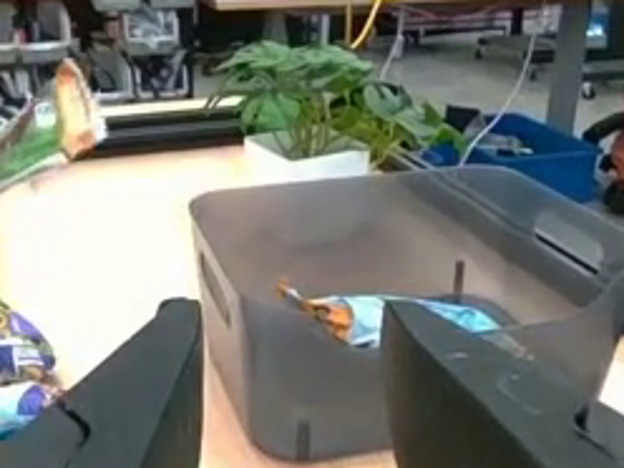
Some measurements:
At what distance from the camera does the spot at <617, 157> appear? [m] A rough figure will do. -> 2.86 metres
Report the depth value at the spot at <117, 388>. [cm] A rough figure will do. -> 7 centimetres
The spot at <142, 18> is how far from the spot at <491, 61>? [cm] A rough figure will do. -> 235 centimetres
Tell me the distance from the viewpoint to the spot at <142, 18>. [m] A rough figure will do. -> 2.19 metres
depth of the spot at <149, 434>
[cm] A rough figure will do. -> 7 centimetres
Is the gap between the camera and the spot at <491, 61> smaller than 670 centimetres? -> yes
